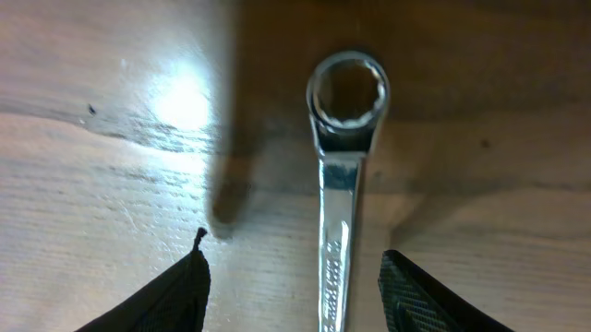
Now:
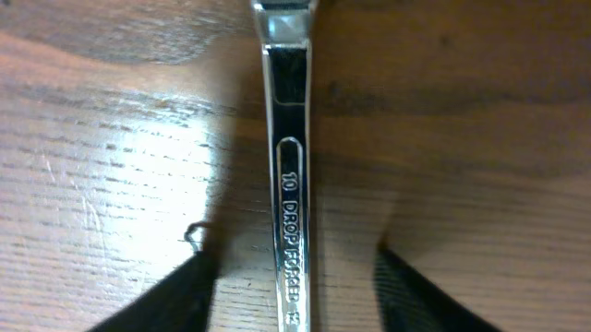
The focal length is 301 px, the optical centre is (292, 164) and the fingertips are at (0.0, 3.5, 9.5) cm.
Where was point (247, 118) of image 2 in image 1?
[297, 195]
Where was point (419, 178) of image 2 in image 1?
[444, 237]
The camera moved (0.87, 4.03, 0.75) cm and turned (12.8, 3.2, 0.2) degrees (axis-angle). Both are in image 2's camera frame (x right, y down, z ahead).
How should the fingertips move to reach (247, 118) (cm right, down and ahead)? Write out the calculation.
Match in image 1: (297, 195)
Lens distortion: small
Without the rotation = (297, 195) rotated by (-12.8, -3.2, -0.2) degrees = (280, 266)
Parallax in y = 266 - 118 = 148 px
Pixels from centre = 266 - 164 = 102 px
Depth = (focal length * move down - pixels from centre * move ahead) / parallax = (301 * 4.03 - 102 * 0.75) / 148 = (1213.03 - 76.5) / 148 = 1136.53 / 148 = 7.7 cm
Right of the camera = (x - centre x) * depth / focal length = (247 - 292) * 7.7 / 301 = -1.2 cm
Down from the camera = (y - centre y) * depth / focal length = (118 - 164) * 7.7 / 301 = -1.2 cm
Offset = (right, down, depth) - fingertips = (-1.2, -1.2, 7.7) - (0.0, 3.5, 9.5) = (-1.2, -4.7, -1.8) cm
Is that point where the fingertips would close? no
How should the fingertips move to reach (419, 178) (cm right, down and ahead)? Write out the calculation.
Match in image 1: (444, 237)
Lens distortion: small
Without the rotation = (444, 237) rotated by (-12.8, -3.2, -0.2) degrees = (435, 310)
Parallax in y = 310 - 178 = 132 px
Pixels from centre = 310 - 164 = 146 px
Depth = (focal length * move down - pixels from centre * move ahead) / parallax = (301 * 4.03 - 146 * 0.75) / 132 = (1213.03 - 109.5) / 132 = 1103.53 / 132 = 8.4 cm
Right of the camera = (x - centre x) * depth / focal length = (419 - 292) * 8.4 / 301 = 3.5 cm
Down from the camera = (y - centre y) * depth / focal length = (178 - 164) * 8.4 / 301 = 0.4 cm
Offset = (right, down, depth) - fingertips = (3.5, 0.4, 8.4) - (0.0, 3.5, 9.5) = (3.5, -3.1, -1.1) cm
Is that point where the fingertips would close? no
